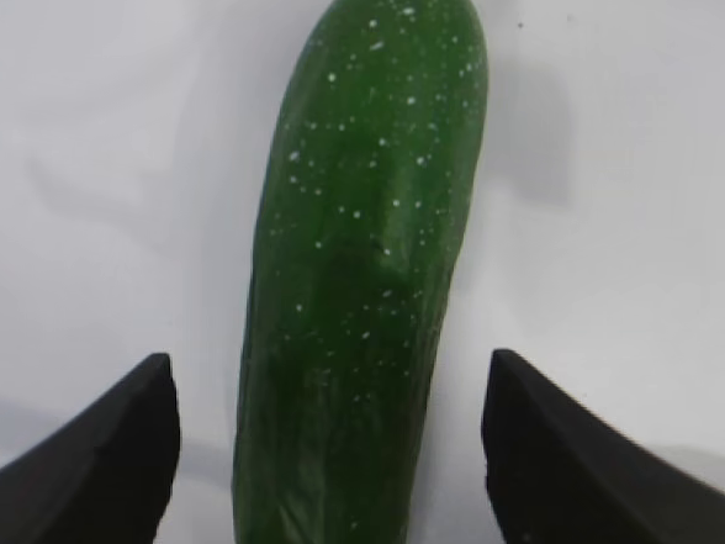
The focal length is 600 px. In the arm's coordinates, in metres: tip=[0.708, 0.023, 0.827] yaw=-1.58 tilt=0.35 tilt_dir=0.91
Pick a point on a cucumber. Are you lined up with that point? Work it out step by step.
Cucumber: pixel (361, 301)
Going straight down, the gripper lands at: (329, 389)
Offset right in the picture ≈ 0.006 m
Offset up in the picture ≈ 0.018 m
Picture right, in the arm's axes = (cos(yaw), sin(yaw)) = (cos(-1.58), sin(-1.58)) = (-0.009, -1.000)
Picture up, in the arm's axes = (-sin(yaw), cos(yaw)) = (1.000, -0.009)
Move = offset right × picture right + offset up × picture up = 0.006 × (-0.009, -1.000) + 0.018 × (1.000, -0.009) = (0.018, -0.006) m
New position = tip + move = (0.708, 0.023) + (0.018, -0.006) = (0.726, 0.017) m
Length of the move = √(0.018² + (-0.006)²) = 0.019 m
Lined up (within 0.02 m)? 0.019 < 0.02, so yes
